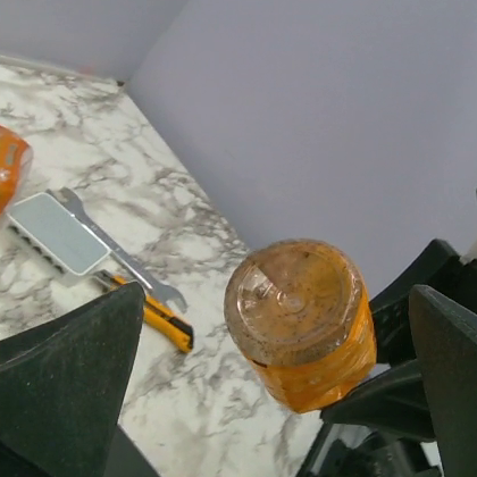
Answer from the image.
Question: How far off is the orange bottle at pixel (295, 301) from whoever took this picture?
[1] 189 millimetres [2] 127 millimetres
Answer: 1

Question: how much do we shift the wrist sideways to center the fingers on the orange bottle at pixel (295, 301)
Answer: Right by 7 millimetres.

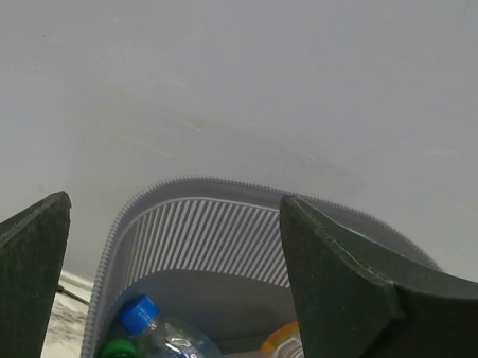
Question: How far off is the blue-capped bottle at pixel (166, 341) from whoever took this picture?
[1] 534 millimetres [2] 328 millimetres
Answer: 2

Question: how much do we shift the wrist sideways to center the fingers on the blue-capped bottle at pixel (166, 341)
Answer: Left by 14 millimetres.

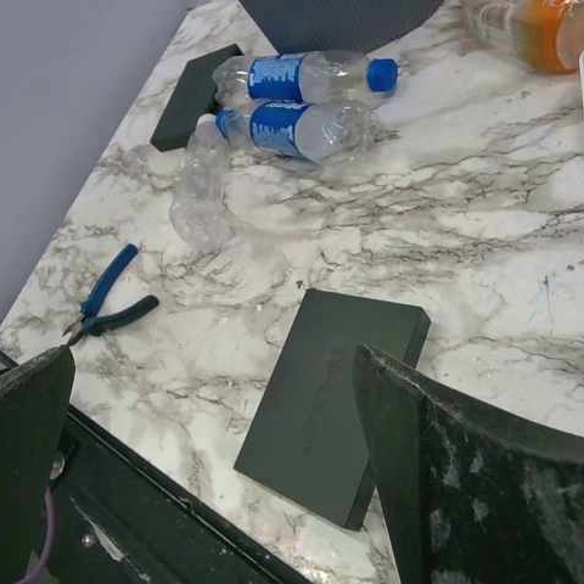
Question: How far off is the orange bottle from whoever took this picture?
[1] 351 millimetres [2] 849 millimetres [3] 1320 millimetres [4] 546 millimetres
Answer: 1

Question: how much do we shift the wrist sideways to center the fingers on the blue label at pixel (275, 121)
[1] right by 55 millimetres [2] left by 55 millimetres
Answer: 1

